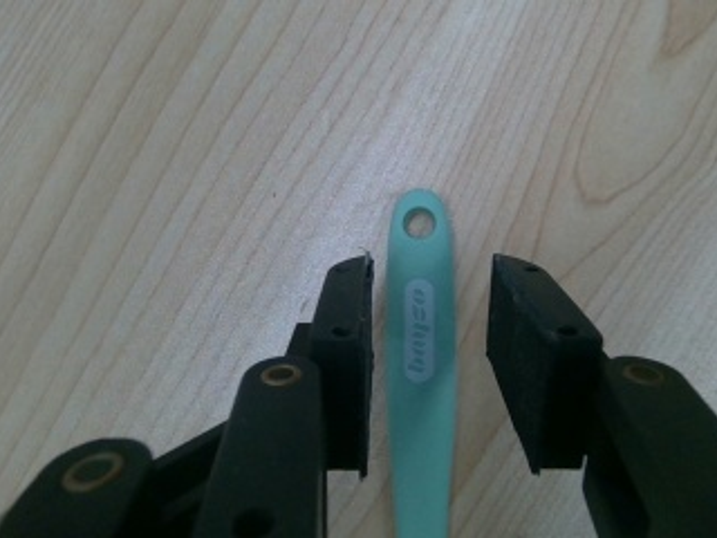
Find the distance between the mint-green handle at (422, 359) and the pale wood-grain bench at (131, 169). Around 9.5 cm, point to point.
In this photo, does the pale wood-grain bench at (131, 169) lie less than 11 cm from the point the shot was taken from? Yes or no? no
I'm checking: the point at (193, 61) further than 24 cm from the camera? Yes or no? no
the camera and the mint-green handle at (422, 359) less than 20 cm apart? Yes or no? yes
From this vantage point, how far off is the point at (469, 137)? I'd estimate 12.5 cm.
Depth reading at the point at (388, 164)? Around 12.8 cm.
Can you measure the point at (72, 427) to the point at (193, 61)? ~10.7 cm
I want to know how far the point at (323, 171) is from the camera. Somewhere near 13.0 cm.
